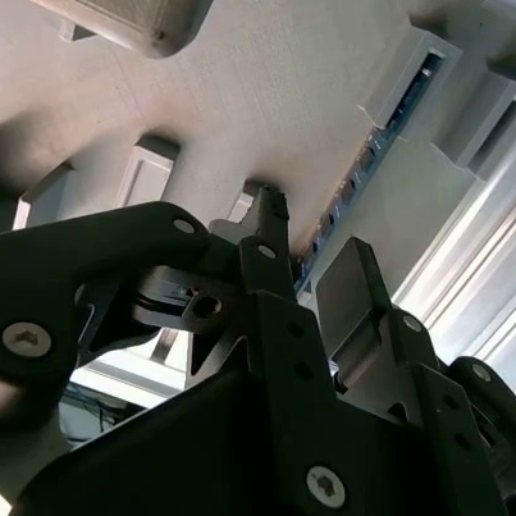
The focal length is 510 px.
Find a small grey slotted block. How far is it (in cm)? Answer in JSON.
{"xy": [151, 163], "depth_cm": 20.7}
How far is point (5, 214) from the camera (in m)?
0.22
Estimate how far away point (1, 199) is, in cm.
22.7
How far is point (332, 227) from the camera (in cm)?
21.7
